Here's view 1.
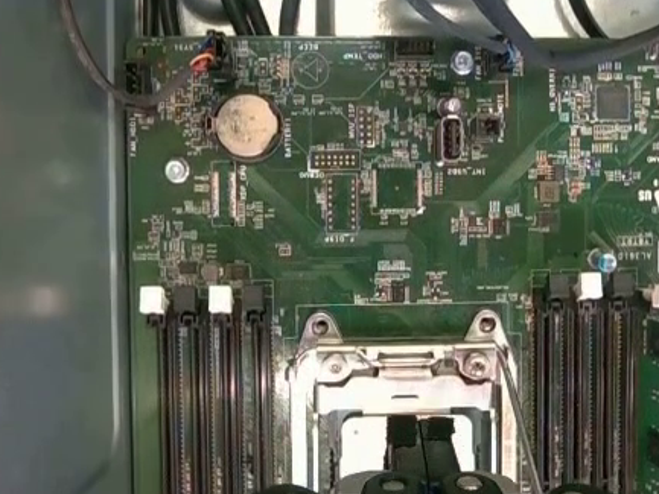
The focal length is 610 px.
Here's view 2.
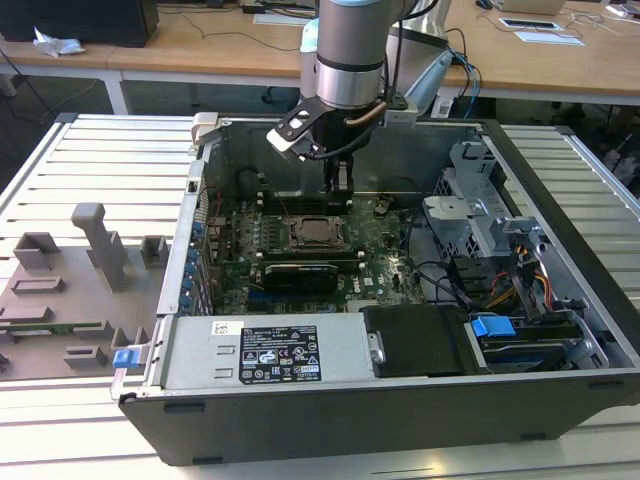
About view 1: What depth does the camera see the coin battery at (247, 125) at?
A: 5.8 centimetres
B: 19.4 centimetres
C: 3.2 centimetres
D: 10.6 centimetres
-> B: 19.4 centimetres
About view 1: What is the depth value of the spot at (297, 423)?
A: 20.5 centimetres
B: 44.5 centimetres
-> A: 20.5 centimetres
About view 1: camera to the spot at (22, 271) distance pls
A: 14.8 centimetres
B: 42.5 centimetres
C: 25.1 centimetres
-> A: 14.8 centimetres
